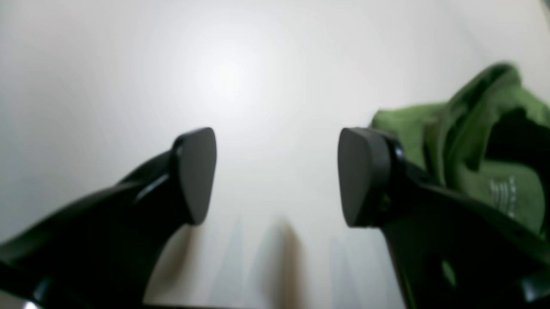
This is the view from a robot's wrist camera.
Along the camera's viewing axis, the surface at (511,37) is 31.1 centimeters out.
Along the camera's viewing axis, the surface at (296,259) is 17.0 centimeters out.
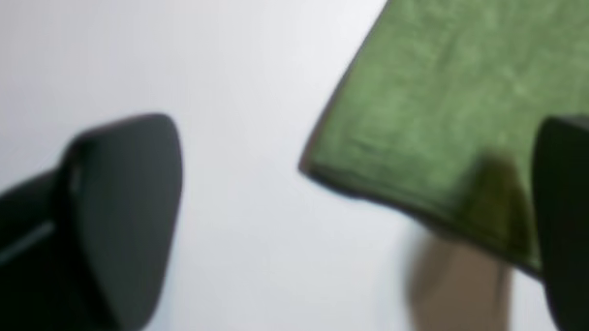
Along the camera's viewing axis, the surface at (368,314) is 13.1 centimeters out.
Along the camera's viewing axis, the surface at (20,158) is 13.4 centimeters out.
